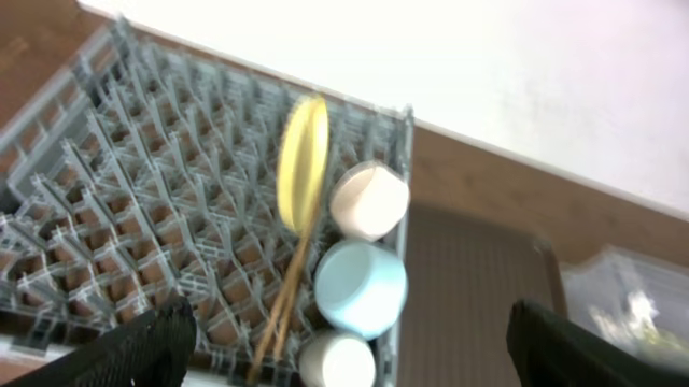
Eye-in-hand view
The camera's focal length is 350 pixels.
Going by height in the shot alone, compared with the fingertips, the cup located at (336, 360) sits lower.
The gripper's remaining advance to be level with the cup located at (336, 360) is 174 mm.
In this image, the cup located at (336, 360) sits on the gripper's left.
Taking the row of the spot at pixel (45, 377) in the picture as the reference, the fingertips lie above it.
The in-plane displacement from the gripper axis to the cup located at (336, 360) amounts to 11 mm to the left and 238 mm down.
